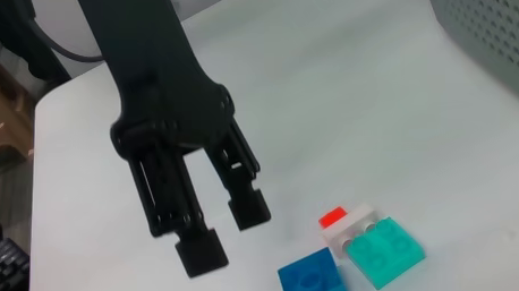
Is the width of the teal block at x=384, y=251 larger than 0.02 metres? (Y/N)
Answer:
Y
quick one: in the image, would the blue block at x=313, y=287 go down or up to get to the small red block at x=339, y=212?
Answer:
up
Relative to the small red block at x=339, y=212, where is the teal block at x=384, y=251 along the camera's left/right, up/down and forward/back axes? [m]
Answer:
right 0.022 metres, then down 0.016 metres, then back 0.032 metres
